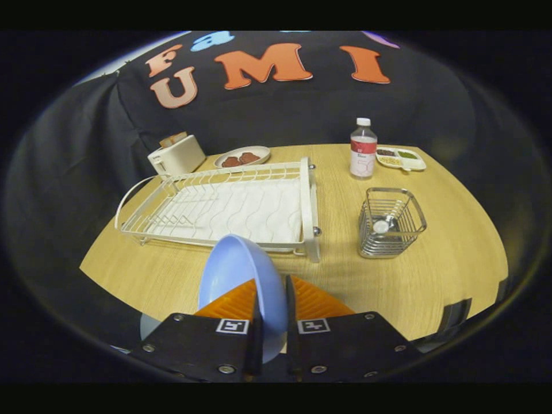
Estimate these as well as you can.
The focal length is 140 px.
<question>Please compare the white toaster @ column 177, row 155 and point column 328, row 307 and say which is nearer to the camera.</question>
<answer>Point column 328, row 307 is in front.</answer>
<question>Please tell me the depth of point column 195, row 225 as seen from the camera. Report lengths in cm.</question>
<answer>Somewhere near 34.2 cm.</answer>
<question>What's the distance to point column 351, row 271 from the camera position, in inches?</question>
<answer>Point column 351, row 271 sits about 8.0 in away.</answer>
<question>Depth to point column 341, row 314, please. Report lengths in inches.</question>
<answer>Around 2.7 in.</answer>
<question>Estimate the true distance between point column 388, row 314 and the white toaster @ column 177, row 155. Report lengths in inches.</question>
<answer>Estimated: 30.5 in.</answer>
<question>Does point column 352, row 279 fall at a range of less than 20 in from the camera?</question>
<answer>yes</answer>
